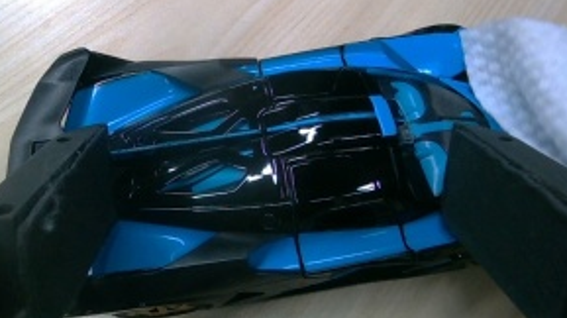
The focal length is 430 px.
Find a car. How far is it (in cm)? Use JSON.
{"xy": [279, 154], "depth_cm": 9.9}
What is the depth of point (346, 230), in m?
0.10
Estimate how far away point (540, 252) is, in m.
0.06
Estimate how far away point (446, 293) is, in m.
0.11
